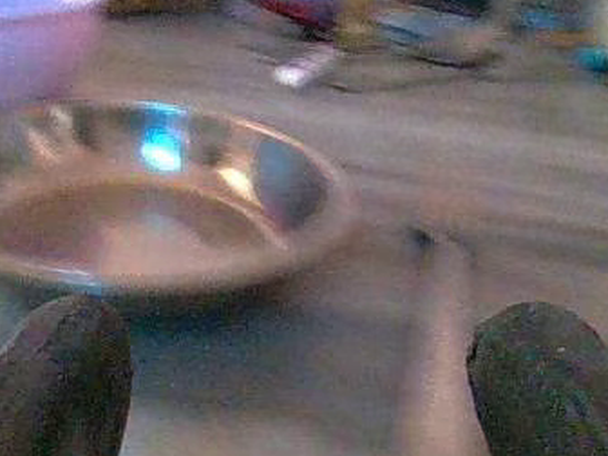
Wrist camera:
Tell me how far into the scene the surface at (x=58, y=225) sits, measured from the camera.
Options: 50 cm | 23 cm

23 cm

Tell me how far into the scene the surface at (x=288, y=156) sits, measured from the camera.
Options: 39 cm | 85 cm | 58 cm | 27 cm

27 cm

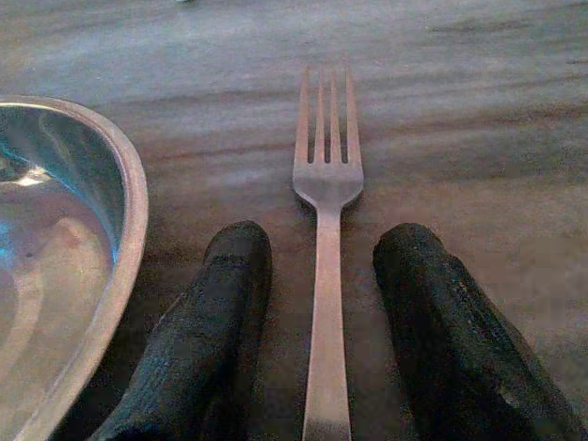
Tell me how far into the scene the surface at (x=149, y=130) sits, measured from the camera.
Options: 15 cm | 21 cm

15 cm

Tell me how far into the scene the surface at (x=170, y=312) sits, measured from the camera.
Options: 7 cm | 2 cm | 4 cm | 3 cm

7 cm

